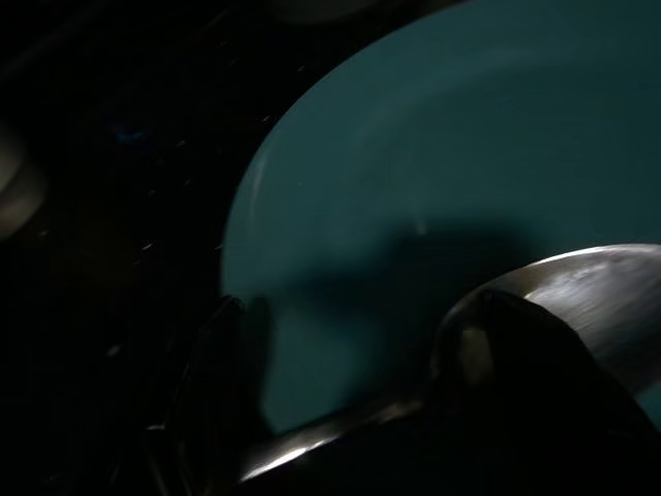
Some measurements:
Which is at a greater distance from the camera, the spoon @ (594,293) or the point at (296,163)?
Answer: The point at (296,163).
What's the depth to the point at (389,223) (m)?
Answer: 0.153 metres.
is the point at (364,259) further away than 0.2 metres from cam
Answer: No.
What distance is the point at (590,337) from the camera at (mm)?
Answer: 104 millimetres.
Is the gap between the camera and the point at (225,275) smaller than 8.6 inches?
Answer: Yes.
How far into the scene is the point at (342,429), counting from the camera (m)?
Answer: 0.105 metres.
